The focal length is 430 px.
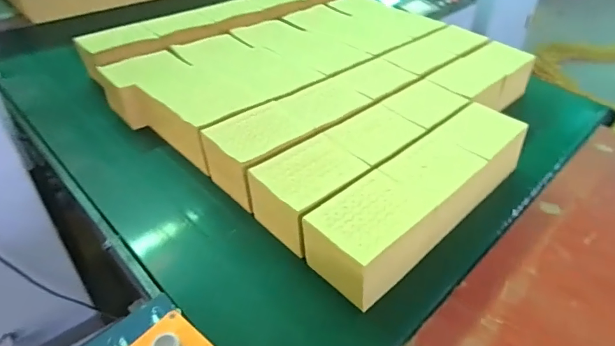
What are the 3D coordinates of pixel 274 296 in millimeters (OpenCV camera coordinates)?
(-47, 182, 664)

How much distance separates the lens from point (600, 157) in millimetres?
884

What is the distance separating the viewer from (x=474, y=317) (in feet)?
2.04

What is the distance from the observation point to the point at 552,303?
62.9 cm

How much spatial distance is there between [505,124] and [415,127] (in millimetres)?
180

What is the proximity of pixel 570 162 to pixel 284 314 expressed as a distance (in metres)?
0.67

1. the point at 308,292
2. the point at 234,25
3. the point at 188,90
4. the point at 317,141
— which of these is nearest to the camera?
the point at 308,292

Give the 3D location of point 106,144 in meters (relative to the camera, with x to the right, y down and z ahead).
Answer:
(-0.407, -0.060, 0.919)

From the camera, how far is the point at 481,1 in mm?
2076

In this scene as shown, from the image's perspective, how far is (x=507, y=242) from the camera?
72.4cm

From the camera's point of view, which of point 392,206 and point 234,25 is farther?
point 234,25

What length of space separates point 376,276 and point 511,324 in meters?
0.21

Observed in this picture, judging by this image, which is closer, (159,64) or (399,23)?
(159,64)

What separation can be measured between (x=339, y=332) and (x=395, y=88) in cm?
49.0

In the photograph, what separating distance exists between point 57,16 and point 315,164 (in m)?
1.12

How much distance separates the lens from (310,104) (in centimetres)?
81.9

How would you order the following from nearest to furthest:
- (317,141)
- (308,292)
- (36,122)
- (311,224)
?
(311,224)
(308,292)
(317,141)
(36,122)

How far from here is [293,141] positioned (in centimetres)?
73.5

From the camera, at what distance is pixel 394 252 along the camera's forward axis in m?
0.60

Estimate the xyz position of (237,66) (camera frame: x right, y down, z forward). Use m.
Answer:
(-0.150, -0.233, 0.941)

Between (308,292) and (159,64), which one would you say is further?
(159,64)

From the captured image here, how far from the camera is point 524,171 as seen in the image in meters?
0.86

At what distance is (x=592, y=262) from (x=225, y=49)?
855 mm
